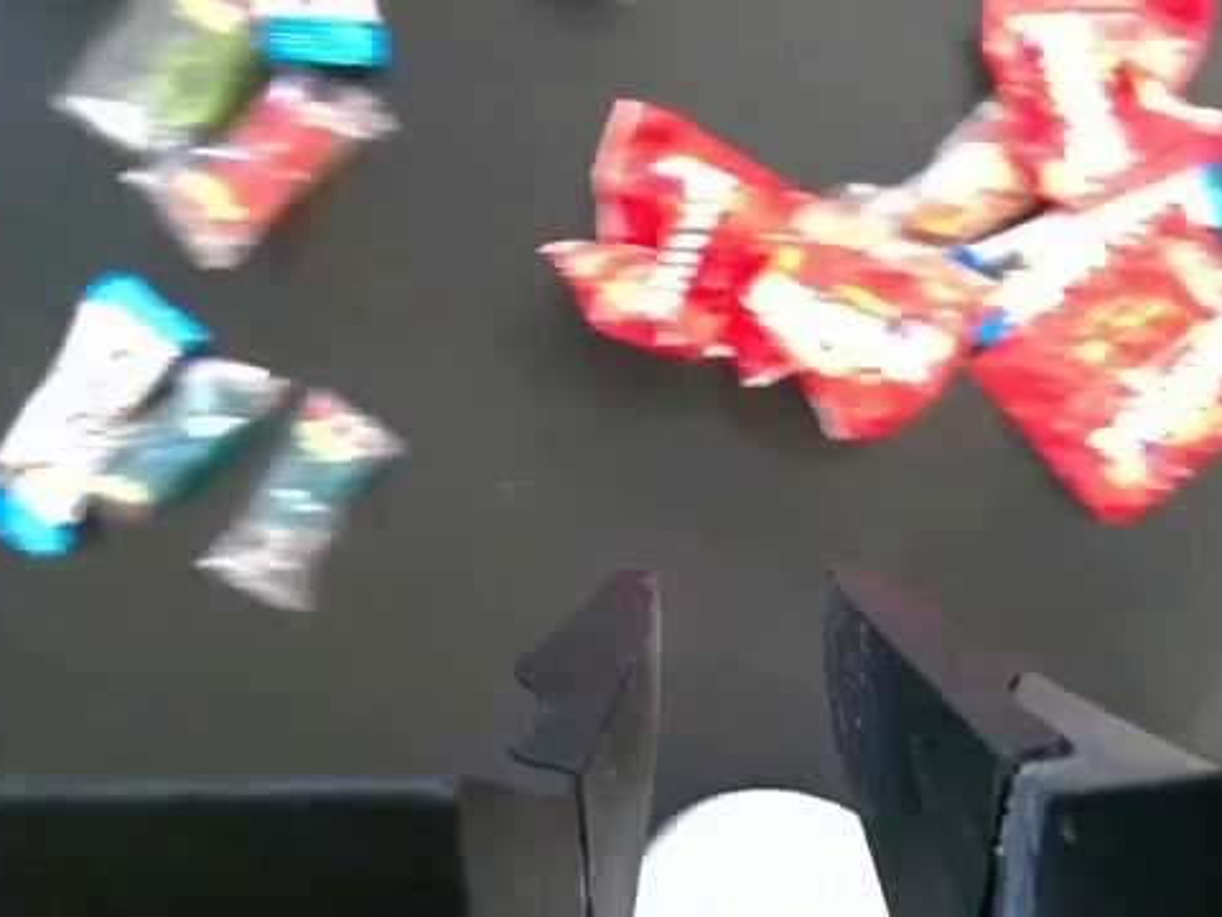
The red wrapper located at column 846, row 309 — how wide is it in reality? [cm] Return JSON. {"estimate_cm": 7.1}
